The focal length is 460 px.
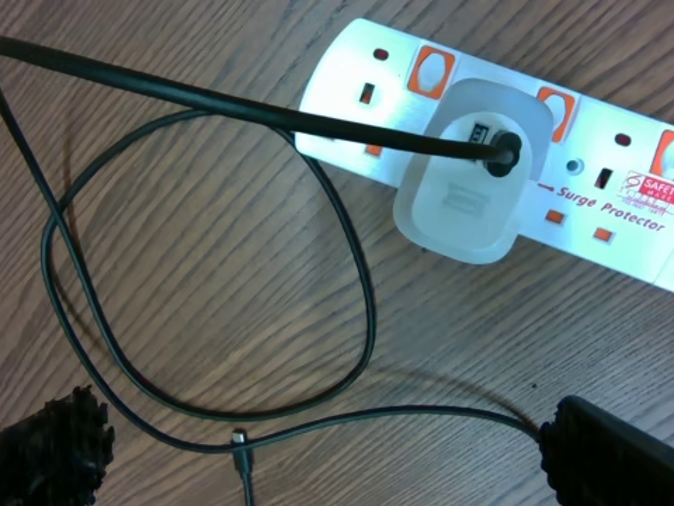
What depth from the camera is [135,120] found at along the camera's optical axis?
0.249 m

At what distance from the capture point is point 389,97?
0.199 meters

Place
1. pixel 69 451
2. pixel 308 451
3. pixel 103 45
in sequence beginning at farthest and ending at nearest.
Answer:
pixel 308 451
pixel 103 45
pixel 69 451

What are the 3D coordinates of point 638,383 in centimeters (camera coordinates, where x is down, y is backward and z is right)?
(6.8, -23.8, 15.8)

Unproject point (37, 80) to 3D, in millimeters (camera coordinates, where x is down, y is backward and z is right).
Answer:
(-97, -252, -169)

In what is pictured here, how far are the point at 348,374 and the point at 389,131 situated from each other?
0.184m

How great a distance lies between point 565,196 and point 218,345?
203 mm

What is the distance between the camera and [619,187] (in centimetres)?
19.3

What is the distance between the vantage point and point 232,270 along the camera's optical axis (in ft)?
0.855

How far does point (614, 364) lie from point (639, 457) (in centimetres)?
19.8

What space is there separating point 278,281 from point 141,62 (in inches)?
5.46

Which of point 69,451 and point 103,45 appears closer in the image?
point 69,451

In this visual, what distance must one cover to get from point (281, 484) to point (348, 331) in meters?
0.118

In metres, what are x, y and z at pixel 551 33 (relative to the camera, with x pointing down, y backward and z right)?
(-0.100, -0.206, 0.097)

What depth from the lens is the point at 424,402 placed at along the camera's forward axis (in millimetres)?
261

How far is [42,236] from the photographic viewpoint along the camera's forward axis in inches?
10.76

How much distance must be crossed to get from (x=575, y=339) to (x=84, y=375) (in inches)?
11.77

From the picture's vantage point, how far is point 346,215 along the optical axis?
240mm

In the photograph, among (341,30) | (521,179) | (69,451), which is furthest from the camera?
(341,30)

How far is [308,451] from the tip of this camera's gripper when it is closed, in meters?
0.208

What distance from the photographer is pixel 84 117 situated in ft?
0.830

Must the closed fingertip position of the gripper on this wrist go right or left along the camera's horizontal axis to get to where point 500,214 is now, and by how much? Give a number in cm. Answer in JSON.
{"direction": "right", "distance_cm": 6.2}

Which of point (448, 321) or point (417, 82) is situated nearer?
point (417, 82)

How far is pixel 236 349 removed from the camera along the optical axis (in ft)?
0.895

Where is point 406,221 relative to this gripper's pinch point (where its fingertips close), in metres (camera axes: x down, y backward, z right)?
(-0.047, -0.087, 0.028)

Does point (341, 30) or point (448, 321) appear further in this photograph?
point (448, 321)

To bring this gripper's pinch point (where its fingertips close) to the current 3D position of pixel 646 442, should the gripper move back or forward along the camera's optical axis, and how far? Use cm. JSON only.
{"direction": "back", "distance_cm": 2.4}
